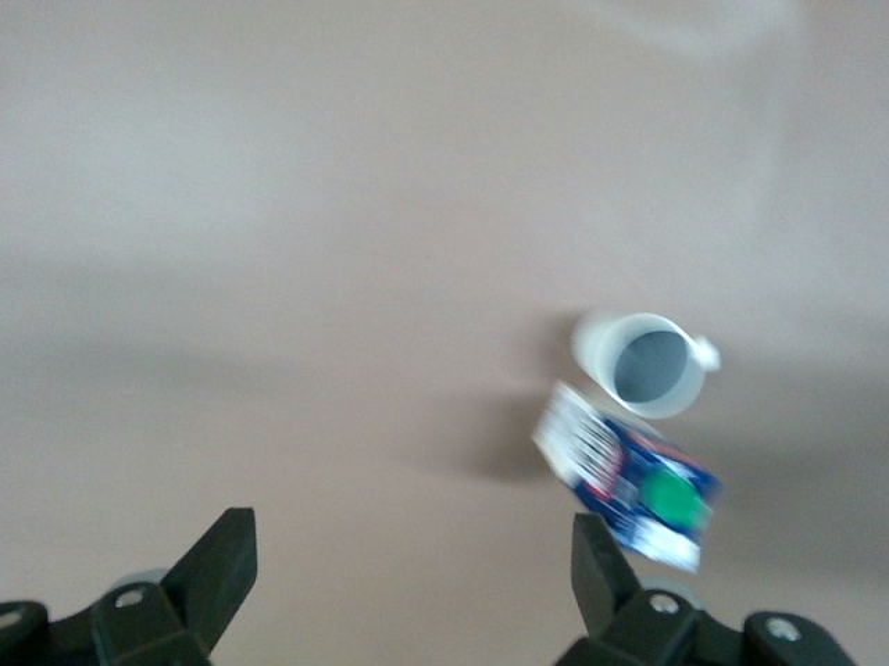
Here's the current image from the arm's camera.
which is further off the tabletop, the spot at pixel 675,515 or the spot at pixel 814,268 the spot at pixel 675,515
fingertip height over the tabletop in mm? 385 mm
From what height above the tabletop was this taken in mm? 539 mm
